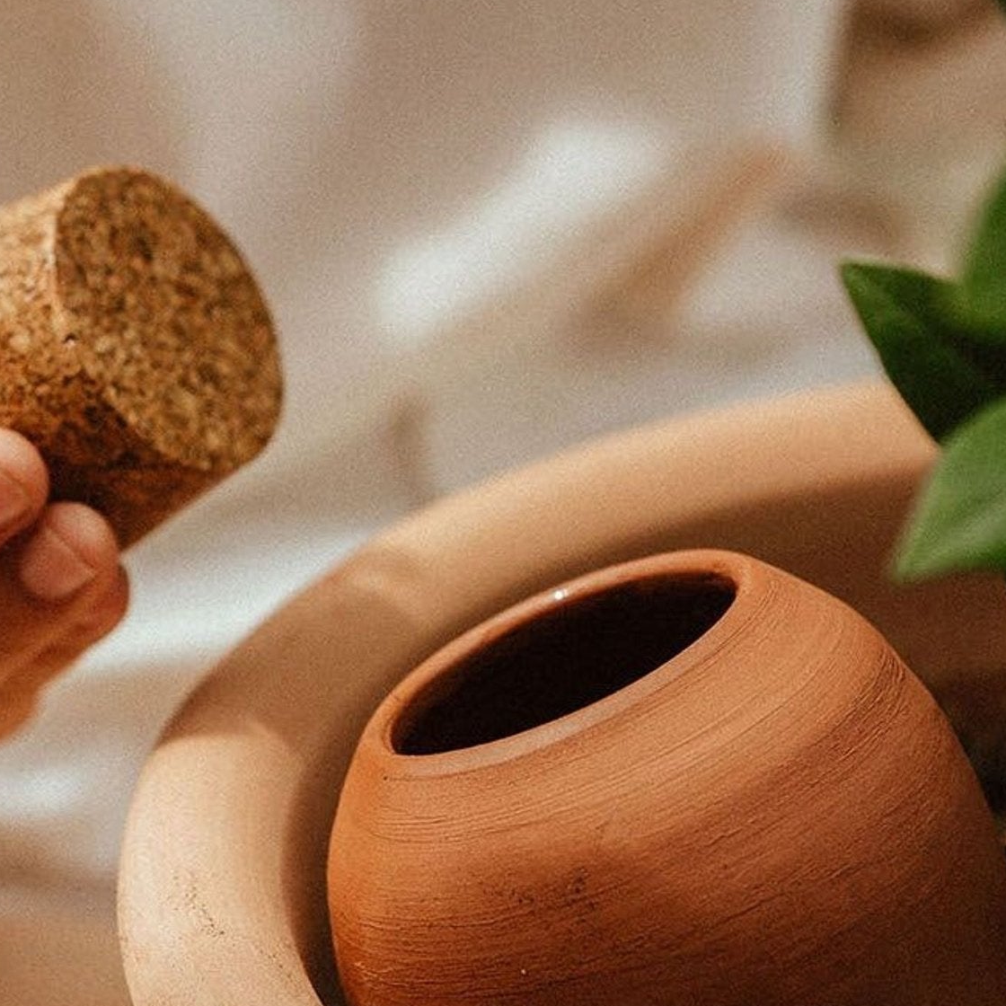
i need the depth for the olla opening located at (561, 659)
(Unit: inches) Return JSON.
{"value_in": 14.8}
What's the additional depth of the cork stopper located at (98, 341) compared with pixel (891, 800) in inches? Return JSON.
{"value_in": 2.0}
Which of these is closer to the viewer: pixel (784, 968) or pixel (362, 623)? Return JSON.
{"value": "pixel (784, 968)"}
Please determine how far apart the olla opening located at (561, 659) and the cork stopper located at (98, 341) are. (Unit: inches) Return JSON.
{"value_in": 3.0}
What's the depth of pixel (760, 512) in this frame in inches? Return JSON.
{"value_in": 17.0}
